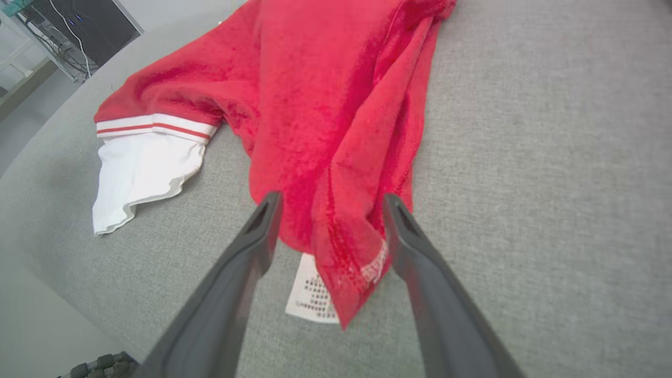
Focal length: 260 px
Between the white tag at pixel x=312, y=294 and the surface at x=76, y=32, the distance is 241.2 centimetres.
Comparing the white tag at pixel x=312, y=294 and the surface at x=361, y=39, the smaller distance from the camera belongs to the white tag at pixel x=312, y=294.
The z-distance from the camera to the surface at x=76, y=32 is 155.9 centimetres.
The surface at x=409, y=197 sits 14.4 centimetres from the camera.
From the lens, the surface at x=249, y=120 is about 19.5 centimetres away.
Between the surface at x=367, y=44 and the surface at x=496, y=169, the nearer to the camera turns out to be the surface at x=496, y=169.
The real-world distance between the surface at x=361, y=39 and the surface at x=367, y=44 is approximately 0.5 centimetres.
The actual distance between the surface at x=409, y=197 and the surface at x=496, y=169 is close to 4.9 centimetres.
